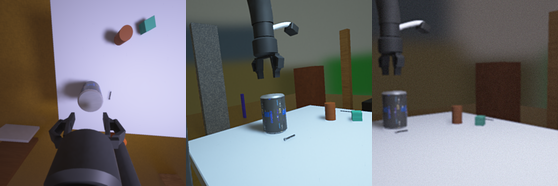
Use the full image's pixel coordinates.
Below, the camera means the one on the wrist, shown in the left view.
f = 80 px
[request] From the camera, how far is the bolt @ (110, 95), in m? Format: JSON
[reply] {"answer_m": 0.323}
[request] What's the distance to the can @ (90, 97) from the camera position, in m? Format: JSON
[reply] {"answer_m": 0.211}
[request] Need depth of the spot at (32, 35) from the camera. Use m. Format: JSON
[reply] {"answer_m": 0.798}
[request] How far from the camera would you say the cylinder @ (123, 35) is, in m? Format: JSON
[reply] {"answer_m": 0.202}
[request] From the camera's point of view, is the spot at (52, 24) or the spot at (36, 121) farther away? Format: JSON
[reply] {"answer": "spot at (36, 121)"}
[request] I need to know which is nearer the camera, the block @ (147, 25) or the spot at (156, 150). Format: JSON
[reply] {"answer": "block @ (147, 25)"}
